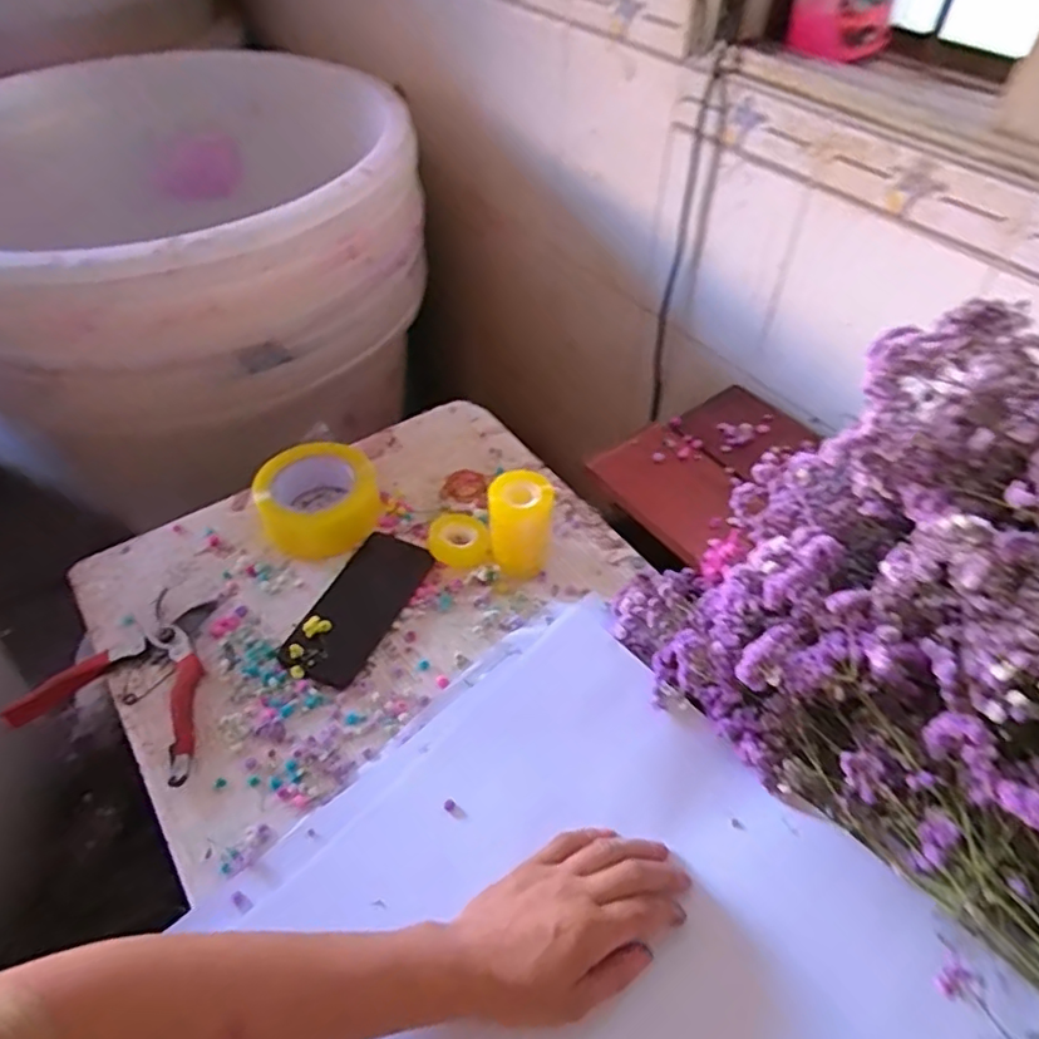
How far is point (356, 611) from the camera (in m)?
0.650
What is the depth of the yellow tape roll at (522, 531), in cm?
67.4
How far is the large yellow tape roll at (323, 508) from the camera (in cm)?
71.0
